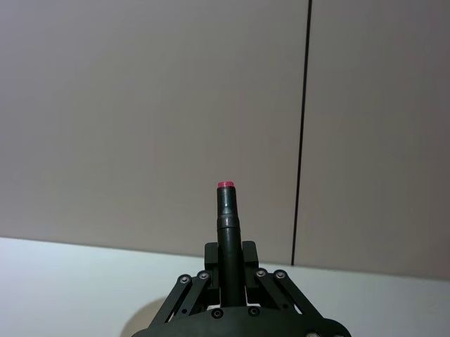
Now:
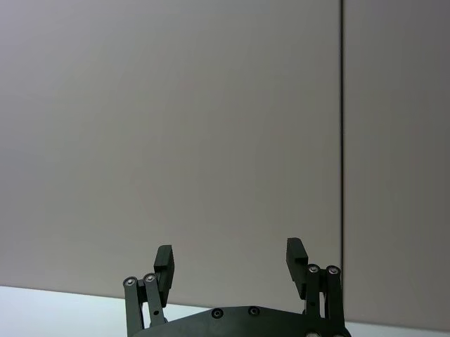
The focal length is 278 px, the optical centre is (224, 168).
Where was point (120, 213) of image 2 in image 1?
[89, 160]
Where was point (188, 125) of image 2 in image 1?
[160, 73]
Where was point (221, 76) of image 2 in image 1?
[194, 26]
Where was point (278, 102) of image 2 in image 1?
[247, 55]
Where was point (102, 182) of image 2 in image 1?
[71, 128]
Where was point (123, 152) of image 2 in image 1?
[94, 97]
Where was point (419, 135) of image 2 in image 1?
[369, 95]
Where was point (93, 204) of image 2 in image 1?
[62, 150]
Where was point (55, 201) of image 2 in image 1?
[20, 145]
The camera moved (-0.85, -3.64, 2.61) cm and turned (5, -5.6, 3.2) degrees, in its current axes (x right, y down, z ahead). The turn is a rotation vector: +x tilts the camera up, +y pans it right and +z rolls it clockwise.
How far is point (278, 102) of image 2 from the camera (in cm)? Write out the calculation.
In image 1: (247, 55)
Lens distortion: small
Without the rotation = (247, 55) rotated by (-5, 5.6, -3.2) degrees = (268, 79)
Shift in y = 79 − 102 = -23 px
Pixels from centre = 79 − 168 = -89 px
Depth = (focal length × move down − pixels from centre × move ahead) / shift = (278 × (-3.64) − (-89) × 2.61) / (-23) = (-1011.92 − (-232.29)) / (-23) = -779.63 / (-23) = 33.9 cm
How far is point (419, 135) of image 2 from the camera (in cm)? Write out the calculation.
In image 1: (369, 95)
Lens distortion: small
Without the rotation = (369, 95) rotated by (-5, 5.6, -3.2) degrees = (398, 108)
Shift in y = 108 − 135 = -27 px
Pixels from centre = 108 − 168 = -60 px
Depth = (focal length × move down − pixels from centre × move ahead) / shift = (278 × (-3.64) − (-60) × 2.61) / (-27) = (-1011.92 − (-156.6)) / (-27) = -855.32 / (-27) = 31.7 cm
